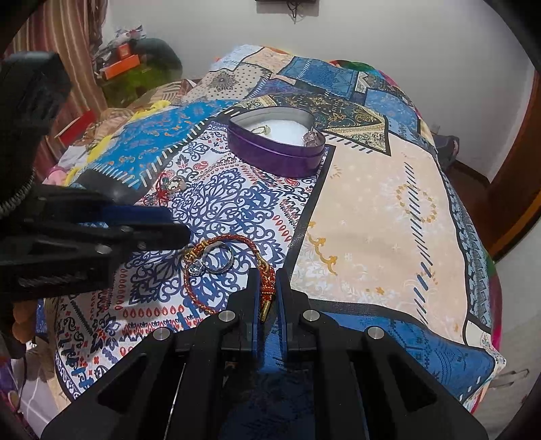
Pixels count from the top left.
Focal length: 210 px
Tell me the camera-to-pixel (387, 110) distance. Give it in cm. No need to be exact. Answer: 50 centimetres
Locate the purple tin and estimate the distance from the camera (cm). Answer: (274, 152), 18 centimetres
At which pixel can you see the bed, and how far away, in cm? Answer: (372, 210), 17 centimetres
